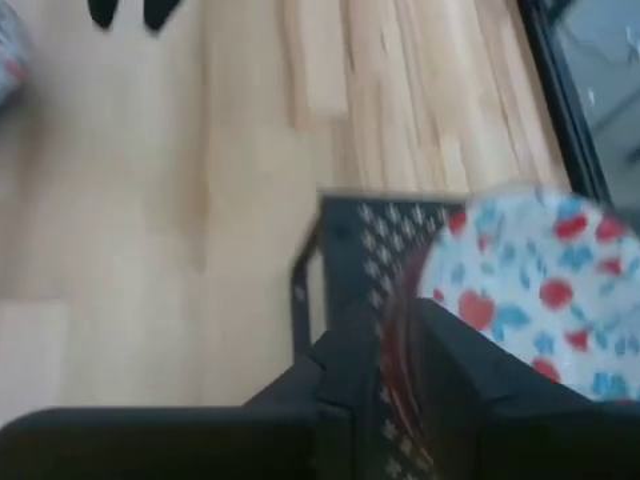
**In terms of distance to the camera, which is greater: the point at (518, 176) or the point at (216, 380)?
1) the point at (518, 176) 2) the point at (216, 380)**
1

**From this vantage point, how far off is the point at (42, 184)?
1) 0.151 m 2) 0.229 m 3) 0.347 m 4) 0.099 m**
3

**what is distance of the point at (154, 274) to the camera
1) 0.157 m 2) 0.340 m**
2

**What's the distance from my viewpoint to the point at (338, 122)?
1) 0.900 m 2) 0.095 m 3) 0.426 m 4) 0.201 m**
3

